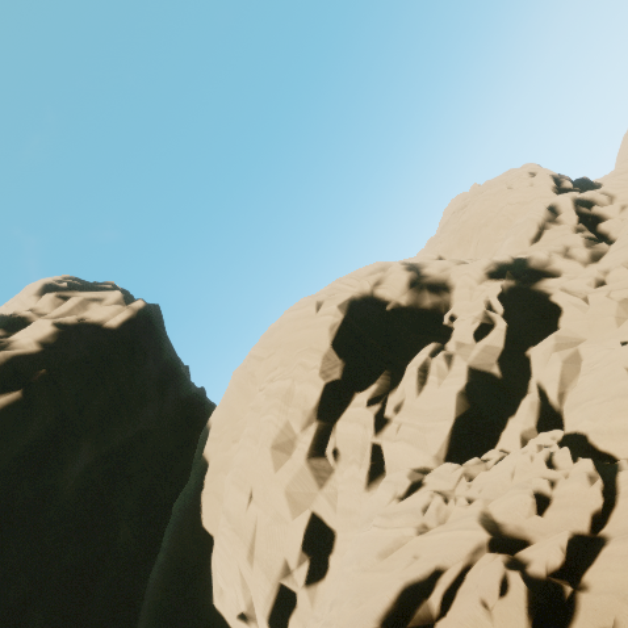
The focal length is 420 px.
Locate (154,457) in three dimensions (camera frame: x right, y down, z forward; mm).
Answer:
(-10185, 8983, 27239)

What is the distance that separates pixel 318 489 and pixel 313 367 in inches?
167

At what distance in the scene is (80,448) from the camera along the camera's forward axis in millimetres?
24099

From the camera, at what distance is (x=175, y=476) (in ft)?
89.8

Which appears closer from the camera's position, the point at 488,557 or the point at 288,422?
the point at 488,557

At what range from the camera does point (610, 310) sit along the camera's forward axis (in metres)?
18.8

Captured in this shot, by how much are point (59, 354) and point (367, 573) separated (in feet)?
82.6

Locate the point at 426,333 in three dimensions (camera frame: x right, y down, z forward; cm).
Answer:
(513, 79, 1988)

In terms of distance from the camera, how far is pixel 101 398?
26402mm

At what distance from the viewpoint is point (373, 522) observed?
11.5 meters

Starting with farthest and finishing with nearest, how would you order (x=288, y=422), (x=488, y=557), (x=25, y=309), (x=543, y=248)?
(x=25, y=309)
(x=543, y=248)
(x=288, y=422)
(x=488, y=557)

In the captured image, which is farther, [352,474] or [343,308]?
[343,308]

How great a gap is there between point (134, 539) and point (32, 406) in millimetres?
9021

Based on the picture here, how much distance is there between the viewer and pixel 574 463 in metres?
10.5

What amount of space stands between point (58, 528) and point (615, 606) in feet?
75.8

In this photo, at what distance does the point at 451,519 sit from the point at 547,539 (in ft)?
7.48

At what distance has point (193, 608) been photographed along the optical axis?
17357 millimetres

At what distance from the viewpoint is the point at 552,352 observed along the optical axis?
57.0 ft

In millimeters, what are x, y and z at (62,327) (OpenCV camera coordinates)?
(-17491, 884, 28592)

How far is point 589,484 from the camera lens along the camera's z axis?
9.28 metres

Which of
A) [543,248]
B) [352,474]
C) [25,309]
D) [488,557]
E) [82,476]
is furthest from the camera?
[25,309]

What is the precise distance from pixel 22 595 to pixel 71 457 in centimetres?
635

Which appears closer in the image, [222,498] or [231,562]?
[231,562]
